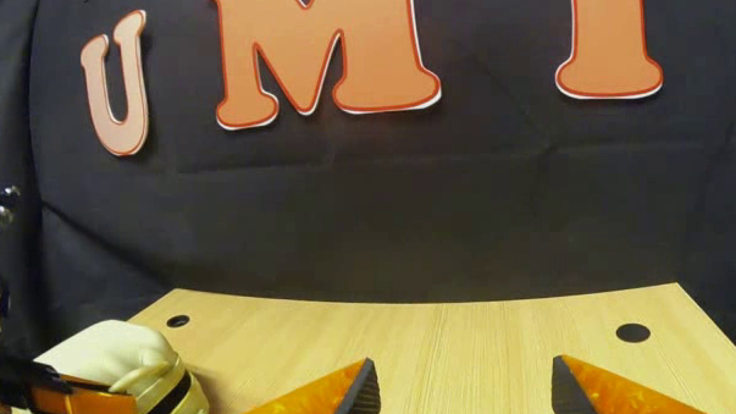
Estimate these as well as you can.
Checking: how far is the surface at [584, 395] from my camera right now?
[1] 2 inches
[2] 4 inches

2

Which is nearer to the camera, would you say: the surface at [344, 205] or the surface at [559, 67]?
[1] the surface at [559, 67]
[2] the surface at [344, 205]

1

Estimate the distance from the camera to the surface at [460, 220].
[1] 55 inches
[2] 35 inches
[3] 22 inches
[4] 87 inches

3

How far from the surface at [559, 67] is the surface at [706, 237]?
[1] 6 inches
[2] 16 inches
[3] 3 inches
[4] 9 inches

2

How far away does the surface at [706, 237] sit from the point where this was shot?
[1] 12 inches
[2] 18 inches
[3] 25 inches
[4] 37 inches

2

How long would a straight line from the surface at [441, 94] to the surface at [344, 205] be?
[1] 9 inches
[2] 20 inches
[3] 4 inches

1

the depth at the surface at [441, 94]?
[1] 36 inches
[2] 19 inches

2

